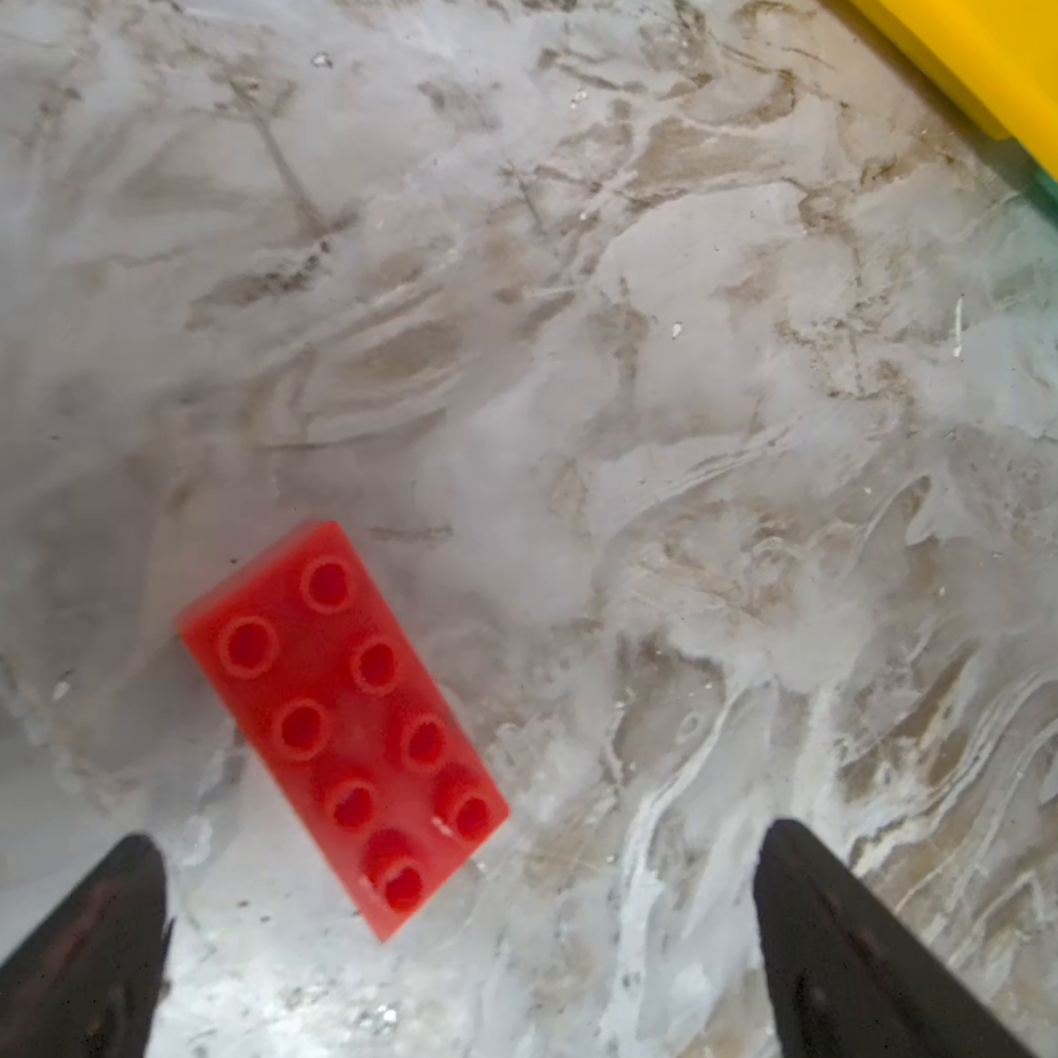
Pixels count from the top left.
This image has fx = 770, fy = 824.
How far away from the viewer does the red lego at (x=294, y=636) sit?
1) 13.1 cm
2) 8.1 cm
1) 13.1 cm
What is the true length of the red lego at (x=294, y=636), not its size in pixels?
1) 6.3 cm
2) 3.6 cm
1) 6.3 cm
